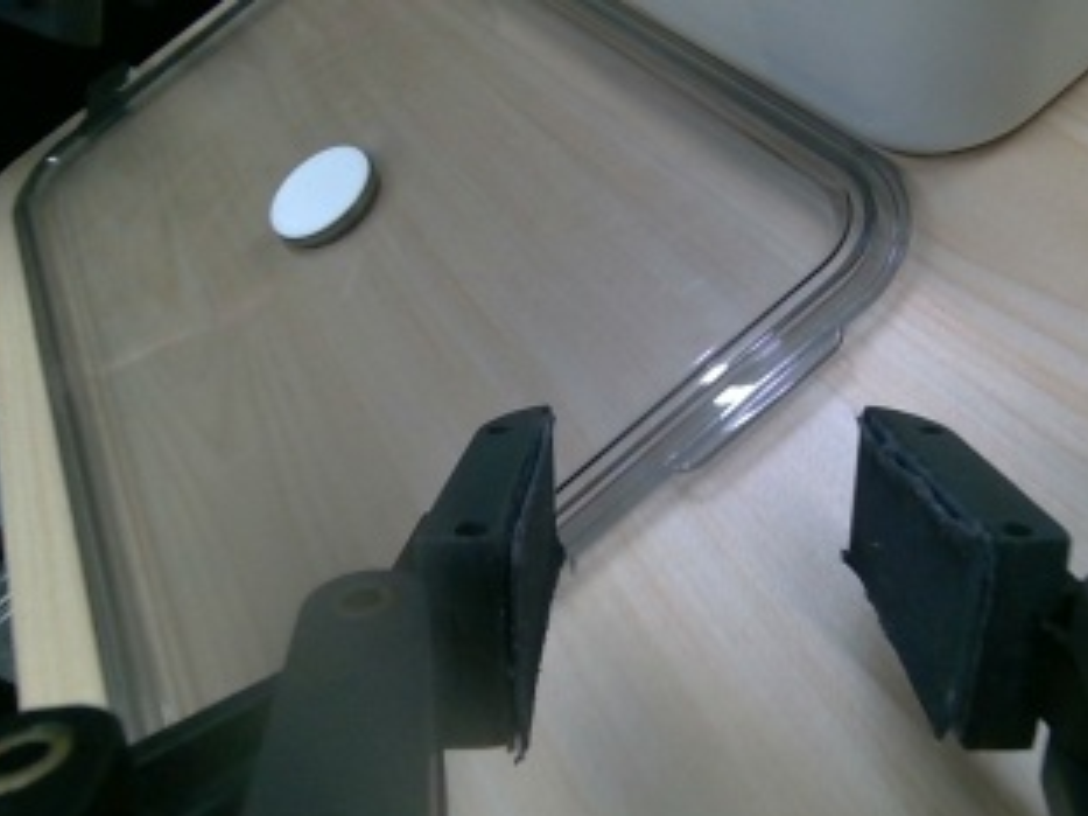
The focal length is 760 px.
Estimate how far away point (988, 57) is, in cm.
13.9
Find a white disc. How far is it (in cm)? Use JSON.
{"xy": [323, 197], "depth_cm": 22.7}
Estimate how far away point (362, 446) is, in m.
0.182
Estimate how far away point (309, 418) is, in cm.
19.3
